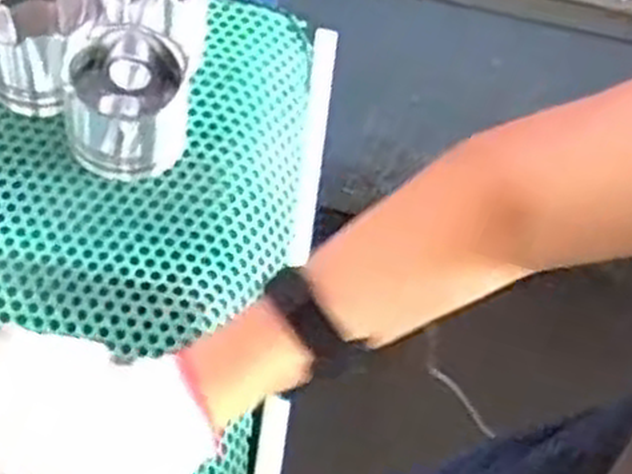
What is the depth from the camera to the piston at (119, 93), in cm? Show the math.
Opposite edges: (126, 24), (126, 181)
True size across the line of sight ≈ 12.1 cm
Apparent size = 181 - 24 = 157 px
Focal length ≈ 950 px
Distance from the camera = focal length × true size / apparent size = 950 × 12.1 / 157 = 73.2 cm
